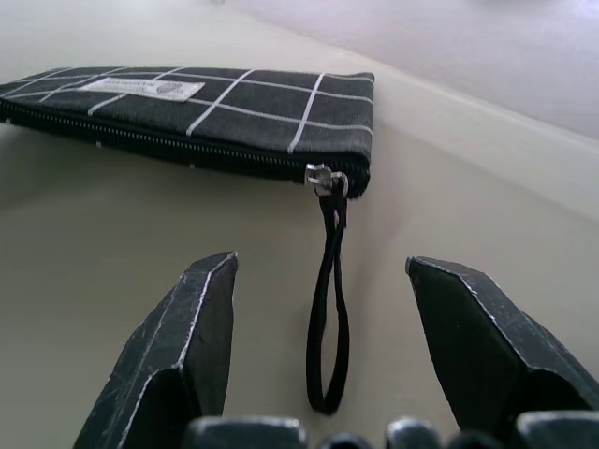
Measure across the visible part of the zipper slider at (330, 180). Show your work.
Real size ≈ 1.6 cm
Edges: (304, 179), (347, 181)
Apparent size = sqrt((347 - 304)^2 + (181 - 179)^2) = 43 px
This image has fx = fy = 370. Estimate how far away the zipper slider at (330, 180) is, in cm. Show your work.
Distance = focal length * real size / apparent size = 370 * 1.6 / 43 = 13.8 cm
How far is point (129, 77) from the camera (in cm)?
19.6
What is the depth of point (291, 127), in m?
0.152
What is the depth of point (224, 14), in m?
0.342
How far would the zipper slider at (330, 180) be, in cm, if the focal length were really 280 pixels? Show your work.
Distance = focal length * real size / apparent size = 280 * 1.6 / 43 = 10.4 cm
